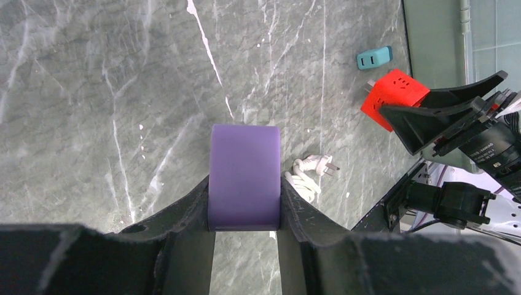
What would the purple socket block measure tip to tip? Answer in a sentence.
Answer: Based on the photo, the length of the purple socket block is estimated at 4.6 cm.
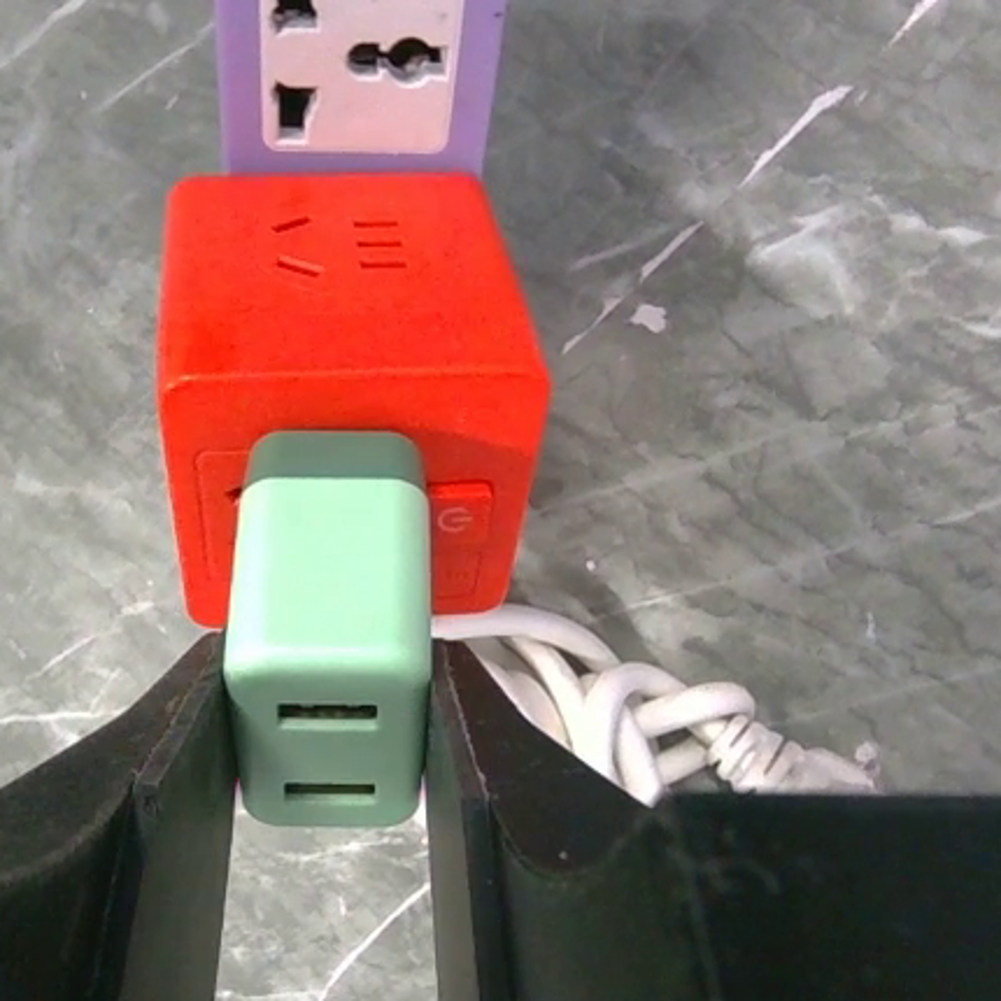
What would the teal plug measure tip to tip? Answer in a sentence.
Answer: Based on the photo, the length of the teal plug is estimated at 5.5 cm.
